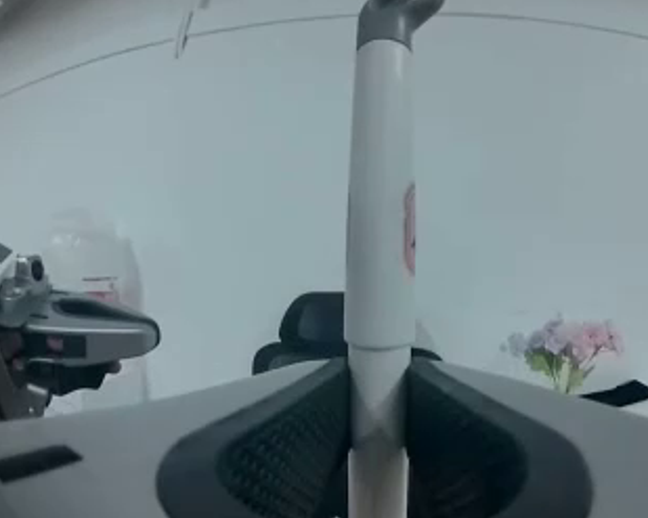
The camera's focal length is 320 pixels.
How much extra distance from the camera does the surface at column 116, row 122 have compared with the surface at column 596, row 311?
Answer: It's 386 mm farther away.
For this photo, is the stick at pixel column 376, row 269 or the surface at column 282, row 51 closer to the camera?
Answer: The stick at pixel column 376, row 269 is the nearer one.
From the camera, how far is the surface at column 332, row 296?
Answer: Approximately 938 mm.
